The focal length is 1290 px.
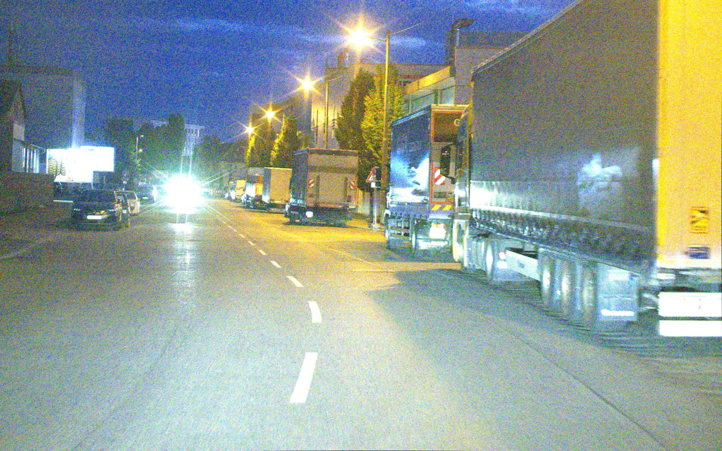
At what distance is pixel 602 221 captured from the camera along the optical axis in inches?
579

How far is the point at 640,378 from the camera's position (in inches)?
438

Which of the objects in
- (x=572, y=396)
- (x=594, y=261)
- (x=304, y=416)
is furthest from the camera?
(x=594, y=261)

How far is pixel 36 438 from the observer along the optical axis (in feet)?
26.8

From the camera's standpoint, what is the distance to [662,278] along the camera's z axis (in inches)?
476

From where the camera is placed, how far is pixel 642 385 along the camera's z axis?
10844 millimetres

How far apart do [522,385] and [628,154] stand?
2764 millimetres

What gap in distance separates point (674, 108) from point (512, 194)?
9.51m

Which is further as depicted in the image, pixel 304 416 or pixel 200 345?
pixel 200 345

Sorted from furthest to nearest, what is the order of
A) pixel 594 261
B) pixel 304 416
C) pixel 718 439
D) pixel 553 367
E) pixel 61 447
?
pixel 594 261, pixel 553 367, pixel 304 416, pixel 718 439, pixel 61 447

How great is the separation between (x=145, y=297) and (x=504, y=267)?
7.08 m

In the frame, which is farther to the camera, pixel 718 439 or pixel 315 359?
pixel 315 359

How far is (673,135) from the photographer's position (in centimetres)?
1196

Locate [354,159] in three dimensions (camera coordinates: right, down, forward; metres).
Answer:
(-0.24, -3.07, 64.88)

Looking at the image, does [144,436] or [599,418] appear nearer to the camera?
[144,436]

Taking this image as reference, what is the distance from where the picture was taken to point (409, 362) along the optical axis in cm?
1200

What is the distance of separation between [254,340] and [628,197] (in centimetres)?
422

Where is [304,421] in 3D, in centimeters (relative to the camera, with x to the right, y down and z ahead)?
(-38, 138, 892)

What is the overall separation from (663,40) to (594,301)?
4.19 meters

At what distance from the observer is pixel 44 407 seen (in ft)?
30.7

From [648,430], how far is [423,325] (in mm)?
6638

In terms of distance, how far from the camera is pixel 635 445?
8.11 metres

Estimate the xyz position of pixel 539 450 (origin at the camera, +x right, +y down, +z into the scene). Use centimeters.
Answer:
(111, 140, 794)
